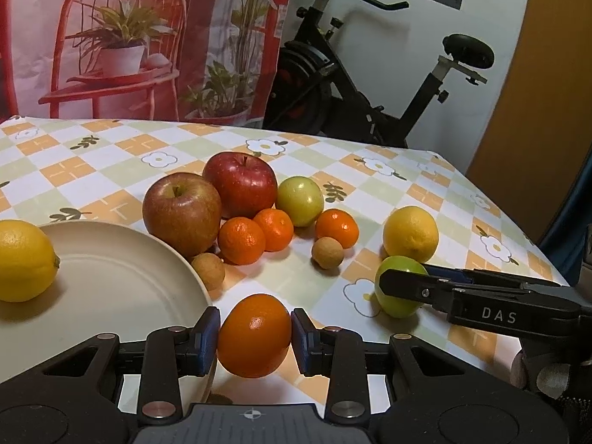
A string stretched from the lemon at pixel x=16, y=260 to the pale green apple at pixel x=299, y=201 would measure 10 inches.
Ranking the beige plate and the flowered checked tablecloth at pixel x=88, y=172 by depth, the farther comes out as the flowered checked tablecloth.
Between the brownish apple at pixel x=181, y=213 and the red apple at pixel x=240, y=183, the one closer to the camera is the brownish apple.
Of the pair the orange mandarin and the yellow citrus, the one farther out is the yellow citrus.
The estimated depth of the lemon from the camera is 7 inches.
